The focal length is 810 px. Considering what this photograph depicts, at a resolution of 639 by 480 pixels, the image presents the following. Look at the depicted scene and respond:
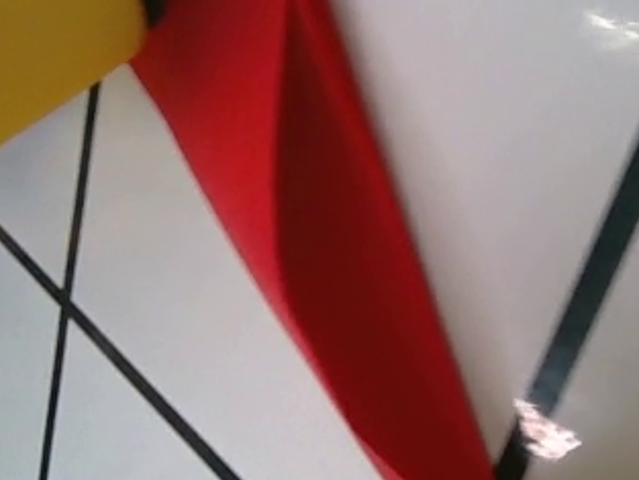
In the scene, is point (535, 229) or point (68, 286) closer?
point (535, 229)

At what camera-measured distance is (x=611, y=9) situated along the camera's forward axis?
2.98 inches

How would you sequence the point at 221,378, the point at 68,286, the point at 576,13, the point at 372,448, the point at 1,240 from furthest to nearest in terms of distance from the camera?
the point at 1,240 → the point at 68,286 → the point at 221,378 → the point at 372,448 → the point at 576,13

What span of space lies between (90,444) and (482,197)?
10.9cm

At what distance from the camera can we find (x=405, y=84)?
96mm

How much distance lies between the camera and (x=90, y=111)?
0.496 feet

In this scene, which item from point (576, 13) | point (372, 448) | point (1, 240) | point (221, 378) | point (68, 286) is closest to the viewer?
point (576, 13)

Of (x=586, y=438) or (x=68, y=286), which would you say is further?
(x=68, y=286)

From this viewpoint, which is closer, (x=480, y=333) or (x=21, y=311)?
(x=480, y=333)

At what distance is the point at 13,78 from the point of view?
0.314ft

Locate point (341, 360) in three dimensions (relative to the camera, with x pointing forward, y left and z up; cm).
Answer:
(10.2, -0.3, -1.5)

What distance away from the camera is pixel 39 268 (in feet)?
0.569

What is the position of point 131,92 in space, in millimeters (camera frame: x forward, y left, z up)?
(141, 30, 24)

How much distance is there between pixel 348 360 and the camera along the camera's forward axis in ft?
0.334

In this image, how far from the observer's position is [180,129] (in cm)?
12.8

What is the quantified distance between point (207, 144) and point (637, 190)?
0.219 ft

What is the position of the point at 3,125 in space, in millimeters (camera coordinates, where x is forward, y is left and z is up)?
(96, 35, 12)

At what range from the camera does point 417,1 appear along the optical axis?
0.094 meters

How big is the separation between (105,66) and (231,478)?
66 mm

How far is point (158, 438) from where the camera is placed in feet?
0.478

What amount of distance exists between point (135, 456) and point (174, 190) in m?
0.053

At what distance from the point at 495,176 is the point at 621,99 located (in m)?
0.017

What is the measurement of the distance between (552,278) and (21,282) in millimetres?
131
